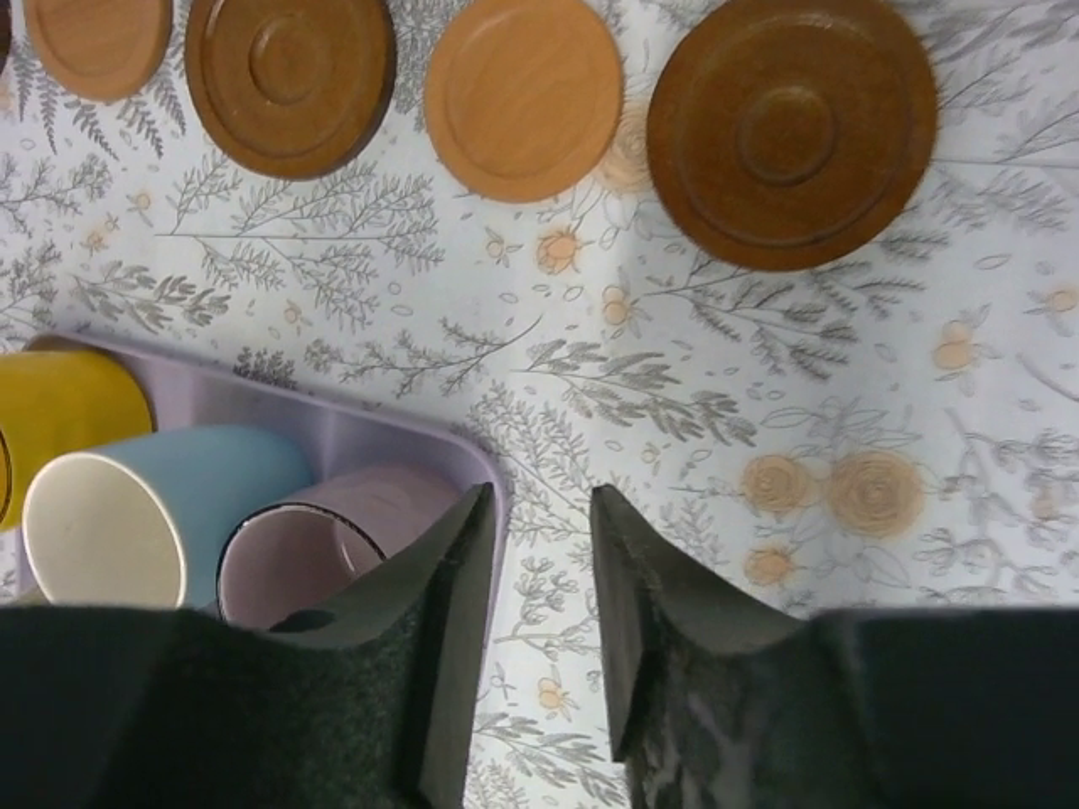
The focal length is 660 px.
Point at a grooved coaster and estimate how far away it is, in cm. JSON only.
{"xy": [793, 117], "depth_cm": 25.8}
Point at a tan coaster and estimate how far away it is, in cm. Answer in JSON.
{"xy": [523, 105], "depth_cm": 28.6}
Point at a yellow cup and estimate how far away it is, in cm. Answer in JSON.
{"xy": [64, 400], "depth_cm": 32.5}
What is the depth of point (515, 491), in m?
0.327
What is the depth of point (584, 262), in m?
0.298
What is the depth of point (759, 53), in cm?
25.5
